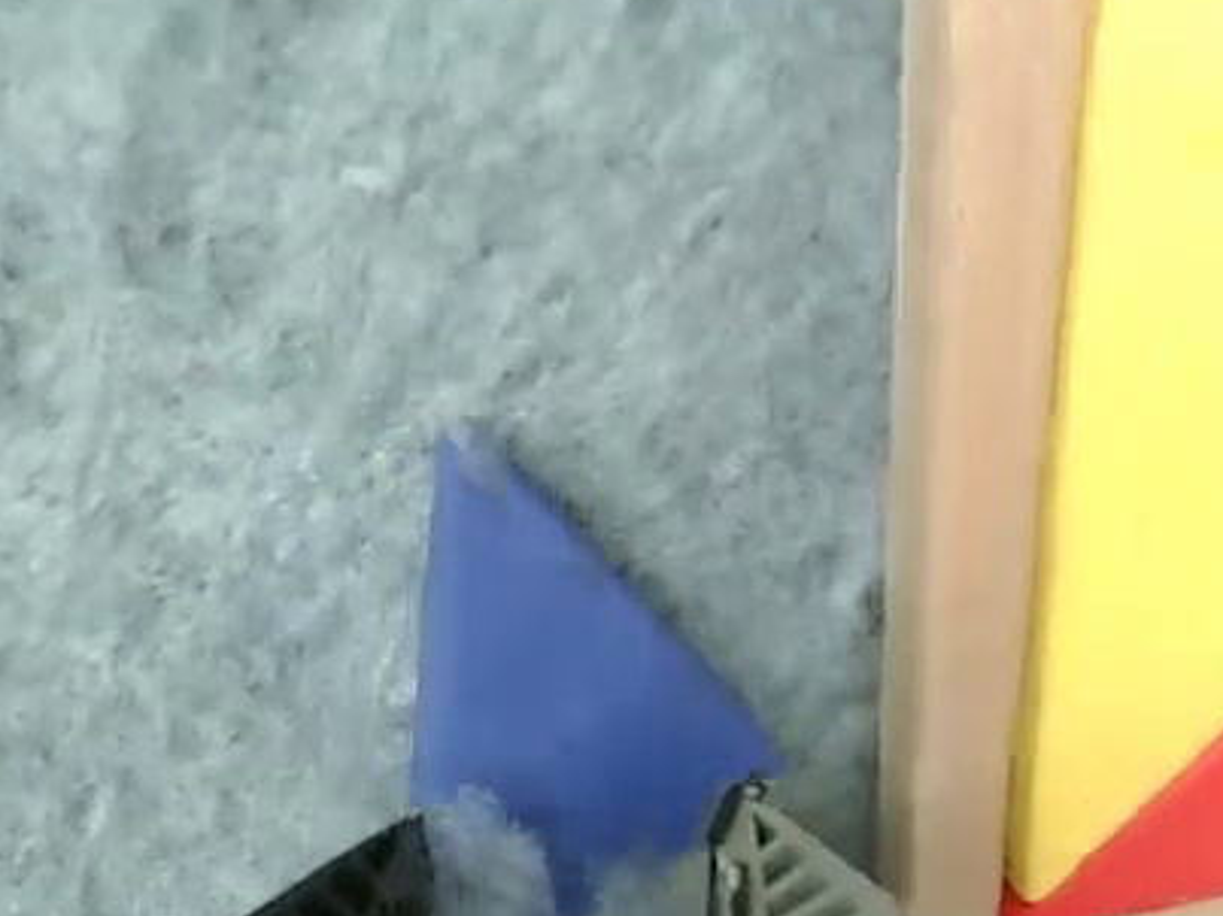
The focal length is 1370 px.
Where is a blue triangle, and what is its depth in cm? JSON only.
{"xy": [572, 711], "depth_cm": 12.7}
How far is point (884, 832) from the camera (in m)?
0.142
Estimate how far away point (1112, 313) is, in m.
0.108
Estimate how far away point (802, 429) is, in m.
0.121
